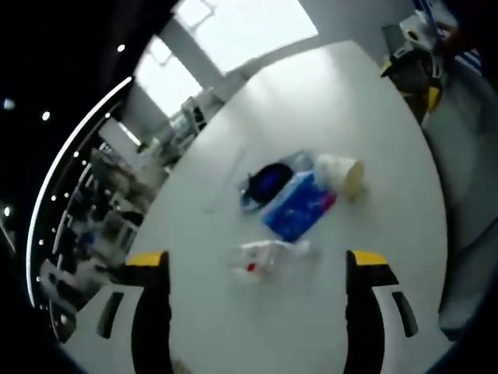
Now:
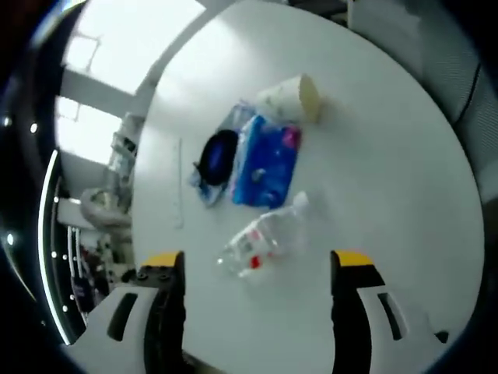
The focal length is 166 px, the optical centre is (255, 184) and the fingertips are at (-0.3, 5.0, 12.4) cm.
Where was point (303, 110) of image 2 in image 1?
[342, 188]
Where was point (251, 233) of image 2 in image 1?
[261, 247]
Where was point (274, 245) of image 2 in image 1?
[271, 264]
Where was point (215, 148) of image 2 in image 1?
[271, 174]
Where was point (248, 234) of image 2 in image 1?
[258, 247]
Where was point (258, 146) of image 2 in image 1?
[300, 194]
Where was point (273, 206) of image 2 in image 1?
[285, 239]
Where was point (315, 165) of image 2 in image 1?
[329, 229]
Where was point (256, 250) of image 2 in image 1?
[257, 260]
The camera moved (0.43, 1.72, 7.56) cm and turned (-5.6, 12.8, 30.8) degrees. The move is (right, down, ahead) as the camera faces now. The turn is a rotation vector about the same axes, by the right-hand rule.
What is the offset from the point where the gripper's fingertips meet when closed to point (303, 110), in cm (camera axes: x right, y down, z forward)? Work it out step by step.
In image 1: (342, 188)
Lens distortion: too large to triangulate
Depth by eye ≈ 19.0 cm
Right of the camera ≈ 6.0 cm
Down from the camera ≈ -9.4 cm
From the fingertips = (right, down, depth) - fingertips = (6.0, -9.4, 19.0) - (-0.3, 5.0, 12.4) = (6.3, -14.4, 6.6) cm
Would the fingertips close on that exact spot? no
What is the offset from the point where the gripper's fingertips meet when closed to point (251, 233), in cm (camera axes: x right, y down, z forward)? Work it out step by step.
In image 1: (261, 247)
Lens distortion: small
Without the rotation = (261, 247) rotated by (5.6, -12.8, -30.8) degrees = (252, 228)
Disparity in y = 228 - 233 = -5 px, too small to triangulate
Depth by eye ≈ 19.0 cm
Right of the camera ≈ -0.5 cm
Down from the camera ≈ 5.8 cm
From the fingertips = (right, down, depth) - fingertips = (-0.5, 5.8, 19.0) - (-0.3, 5.0, 12.4) = (-0.2, 0.8, 6.6) cm
Would the fingertips close on that exact spot? no
